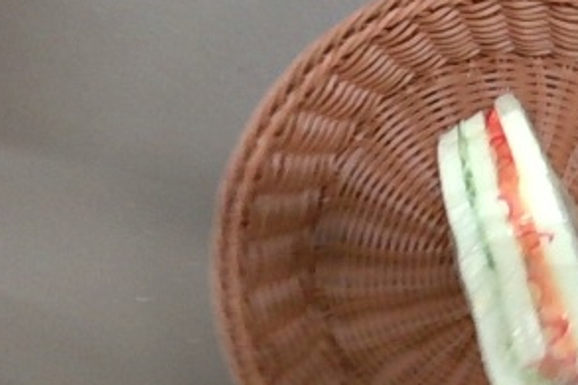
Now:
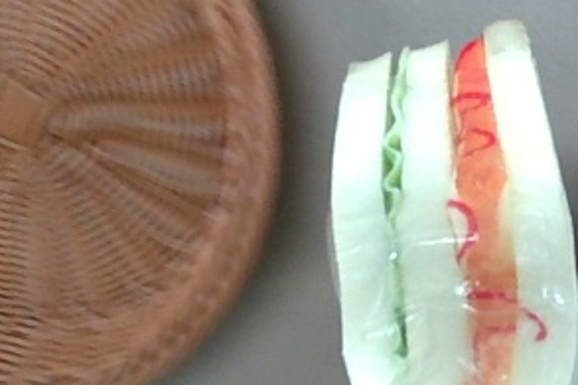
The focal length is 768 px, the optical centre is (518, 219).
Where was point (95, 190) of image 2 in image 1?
out of view
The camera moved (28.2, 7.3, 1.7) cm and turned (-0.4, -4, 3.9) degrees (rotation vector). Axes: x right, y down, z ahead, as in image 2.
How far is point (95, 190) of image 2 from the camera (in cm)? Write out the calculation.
In image 1: out of view, so can't triangulate
Depth by eye ≈ 38.8 cm
